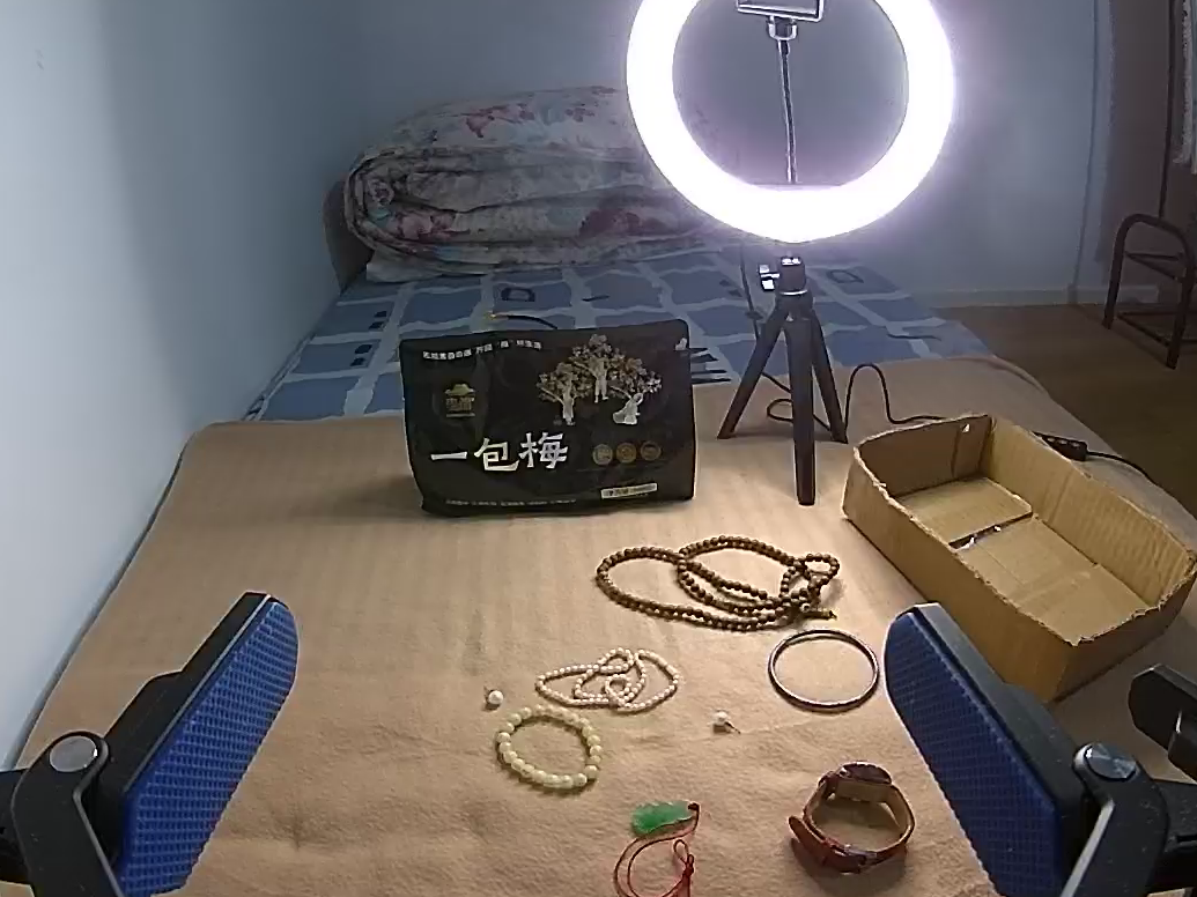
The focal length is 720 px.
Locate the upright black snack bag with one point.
(x=552, y=422)

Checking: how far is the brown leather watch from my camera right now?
31.2cm

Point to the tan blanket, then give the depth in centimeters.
(x=372, y=598), 50.1cm

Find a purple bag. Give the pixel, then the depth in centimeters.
not in frame

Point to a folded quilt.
(x=512, y=183)

